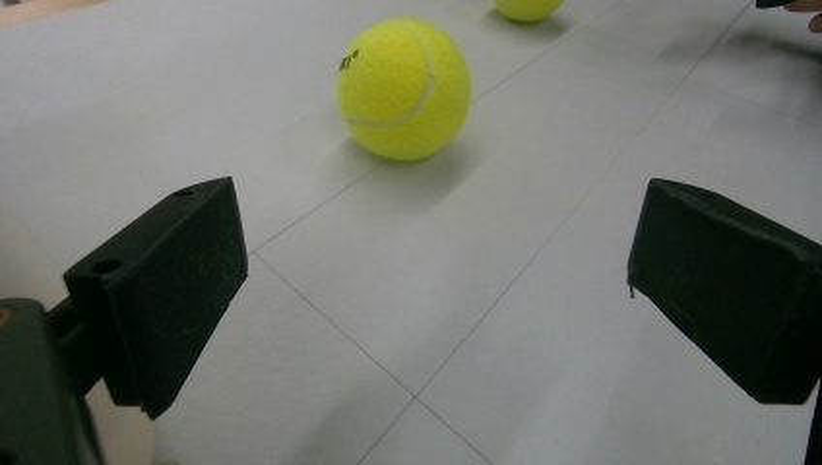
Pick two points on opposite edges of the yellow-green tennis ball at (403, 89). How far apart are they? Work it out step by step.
Real size ≈ 6.1 cm
Edges: (338, 89), (470, 89)
Apparent size = 470 - 338 = 132 px
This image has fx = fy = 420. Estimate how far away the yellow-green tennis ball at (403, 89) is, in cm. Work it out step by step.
Distance from the camera = focal length × real size / apparent size = 420 × 6.1 / 132 = 19.4 cm
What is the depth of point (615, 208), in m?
0.21
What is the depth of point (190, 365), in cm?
7.5
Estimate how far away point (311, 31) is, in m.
0.32
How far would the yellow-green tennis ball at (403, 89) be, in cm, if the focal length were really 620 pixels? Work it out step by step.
Distance from the camera = focal length × real size / apparent size = 620 × 6.1 / 132 = 28.7 cm
